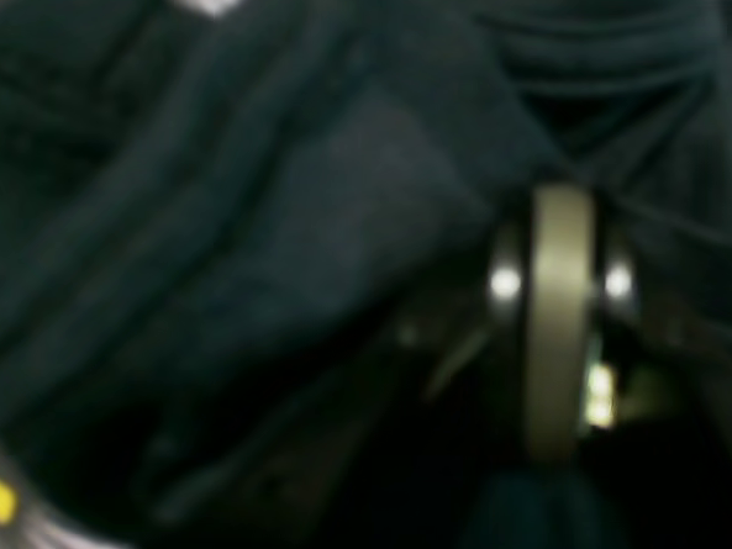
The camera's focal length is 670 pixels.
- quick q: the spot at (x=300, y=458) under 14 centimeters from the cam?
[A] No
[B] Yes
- B
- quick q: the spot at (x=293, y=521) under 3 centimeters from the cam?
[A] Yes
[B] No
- B
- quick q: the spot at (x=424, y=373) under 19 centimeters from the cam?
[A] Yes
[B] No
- A
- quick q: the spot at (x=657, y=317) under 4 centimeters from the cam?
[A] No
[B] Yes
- A
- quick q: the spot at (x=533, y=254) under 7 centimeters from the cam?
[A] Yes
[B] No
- B
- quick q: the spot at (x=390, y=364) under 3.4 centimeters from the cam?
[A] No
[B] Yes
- A
